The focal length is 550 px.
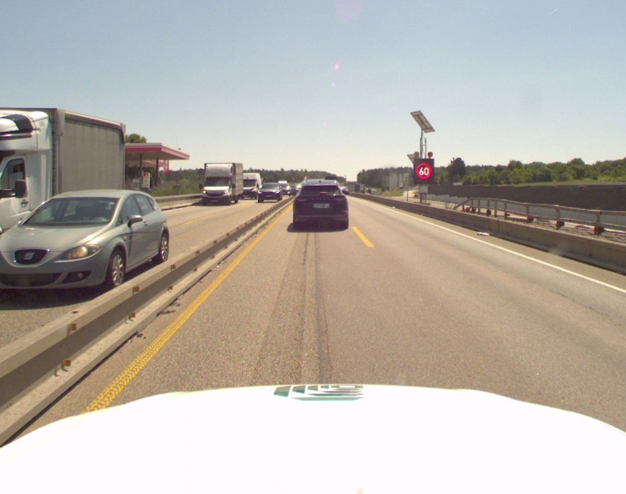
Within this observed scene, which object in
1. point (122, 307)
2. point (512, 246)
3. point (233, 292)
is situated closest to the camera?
point (122, 307)

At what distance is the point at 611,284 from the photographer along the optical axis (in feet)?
27.0

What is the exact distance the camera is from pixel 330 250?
12.0 m

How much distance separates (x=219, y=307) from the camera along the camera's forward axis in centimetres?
679

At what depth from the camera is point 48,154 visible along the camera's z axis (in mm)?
11503

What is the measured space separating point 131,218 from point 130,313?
146 inches

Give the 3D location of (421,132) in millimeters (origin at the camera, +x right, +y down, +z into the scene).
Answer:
(7234, -7471, 35595)

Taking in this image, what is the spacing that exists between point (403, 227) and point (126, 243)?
11182 mm

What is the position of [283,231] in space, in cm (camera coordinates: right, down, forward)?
(-88, -50, 1687)

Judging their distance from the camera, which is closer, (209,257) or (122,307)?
(122,307)

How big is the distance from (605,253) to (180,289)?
7.72 meters

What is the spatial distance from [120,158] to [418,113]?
79.6ft

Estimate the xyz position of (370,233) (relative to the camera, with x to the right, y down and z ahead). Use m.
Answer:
(1.66, -0.42, 15.89)

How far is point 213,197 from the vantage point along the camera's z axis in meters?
39.1

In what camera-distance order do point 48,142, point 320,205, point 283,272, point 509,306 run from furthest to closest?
point 320,205 → point 48,142 → point 283,272 → point 509,306

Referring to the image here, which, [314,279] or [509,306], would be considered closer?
[509,306]

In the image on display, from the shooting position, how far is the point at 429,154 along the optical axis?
35.2 metres

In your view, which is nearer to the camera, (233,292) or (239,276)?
(233,292)

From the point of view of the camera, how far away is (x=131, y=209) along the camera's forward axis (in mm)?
9007

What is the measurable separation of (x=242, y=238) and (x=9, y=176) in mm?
5464

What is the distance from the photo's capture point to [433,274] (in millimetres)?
8975

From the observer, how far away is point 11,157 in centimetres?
1052

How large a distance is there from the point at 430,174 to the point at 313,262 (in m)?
26.5
